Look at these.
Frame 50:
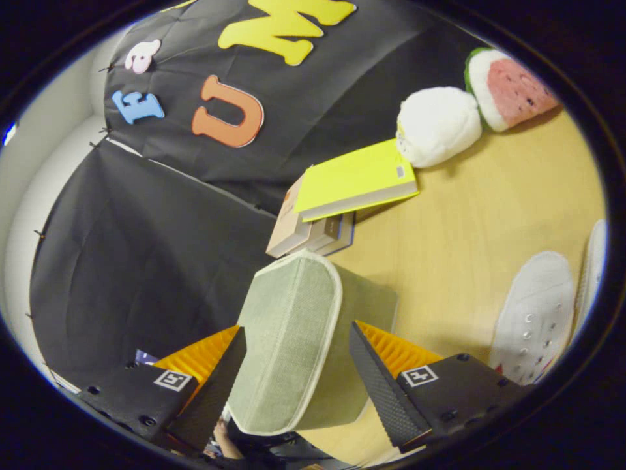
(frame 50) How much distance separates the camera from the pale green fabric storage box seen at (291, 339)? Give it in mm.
About 175 mm.
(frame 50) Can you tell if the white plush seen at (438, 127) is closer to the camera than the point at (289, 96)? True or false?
true
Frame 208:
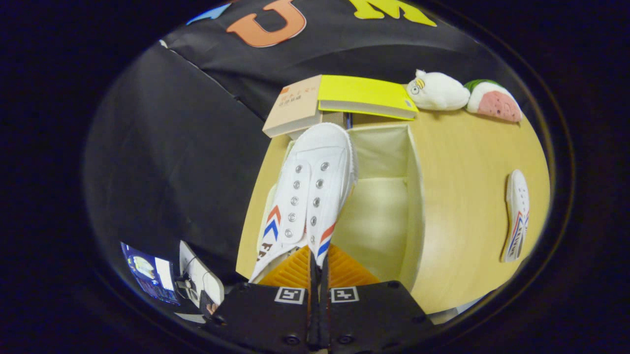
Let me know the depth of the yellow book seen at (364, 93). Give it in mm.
The depth is 340 mm.
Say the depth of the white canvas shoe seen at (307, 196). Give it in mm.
Around 131 mm.
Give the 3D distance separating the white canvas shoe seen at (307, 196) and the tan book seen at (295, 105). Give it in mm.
About 362 mm, straight-line.
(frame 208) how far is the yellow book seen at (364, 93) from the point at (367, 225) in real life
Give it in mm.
My estimate is 369 mm.
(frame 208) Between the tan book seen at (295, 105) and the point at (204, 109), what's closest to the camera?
The tan book seen at (295, 105) is nearer.
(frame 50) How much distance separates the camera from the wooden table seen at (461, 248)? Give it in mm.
Close to 229 mm.
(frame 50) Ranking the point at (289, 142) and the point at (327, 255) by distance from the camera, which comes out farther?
The point at (289, 142).
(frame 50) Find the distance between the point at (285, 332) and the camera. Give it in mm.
It's 176 mm away.
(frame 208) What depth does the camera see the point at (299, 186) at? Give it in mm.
It's roughly 139 mm from the lens.
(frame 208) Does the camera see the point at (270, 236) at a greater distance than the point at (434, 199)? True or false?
false
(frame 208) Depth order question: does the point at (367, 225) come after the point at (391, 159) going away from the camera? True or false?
true
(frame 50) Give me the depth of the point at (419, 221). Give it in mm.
Its depth is about 323 mm.
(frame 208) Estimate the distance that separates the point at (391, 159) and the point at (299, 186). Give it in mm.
About 191 mm, straight-line.
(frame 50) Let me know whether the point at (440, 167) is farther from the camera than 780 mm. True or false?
false
